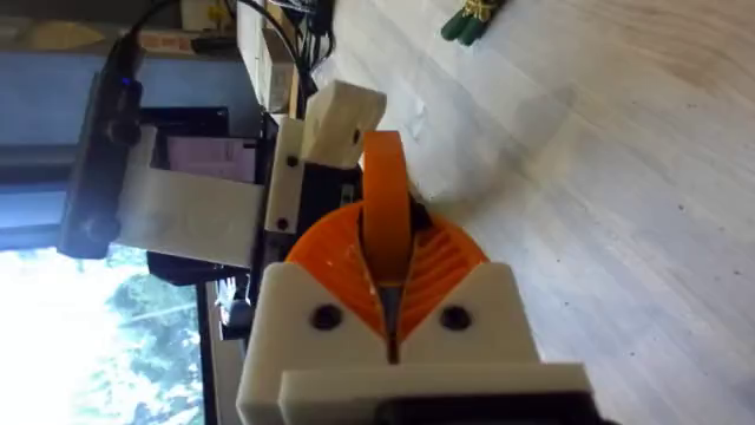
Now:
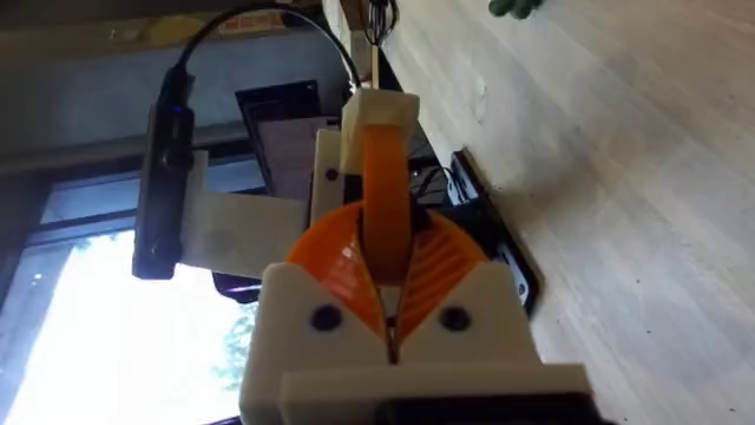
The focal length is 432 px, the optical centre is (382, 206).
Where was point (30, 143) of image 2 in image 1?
out of view
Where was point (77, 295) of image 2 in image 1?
out of view
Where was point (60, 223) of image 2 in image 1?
out of view
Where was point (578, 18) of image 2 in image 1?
[519, 47]
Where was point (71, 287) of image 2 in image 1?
out of view
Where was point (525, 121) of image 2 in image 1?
[463, 136]
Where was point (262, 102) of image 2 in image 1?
[168, 122]
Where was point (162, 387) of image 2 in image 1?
out of view
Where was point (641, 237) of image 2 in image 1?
[568, 229]
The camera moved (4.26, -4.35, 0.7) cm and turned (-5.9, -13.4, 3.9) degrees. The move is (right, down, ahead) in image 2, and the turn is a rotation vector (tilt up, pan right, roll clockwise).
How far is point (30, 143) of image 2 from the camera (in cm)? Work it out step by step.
In image 1: out of view, so can't triangulate
Depth ≈ 332.0 cm
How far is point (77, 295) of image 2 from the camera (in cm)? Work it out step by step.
In image 1: out of view, so can't triangulate
Depth ≈ 296.2 cm
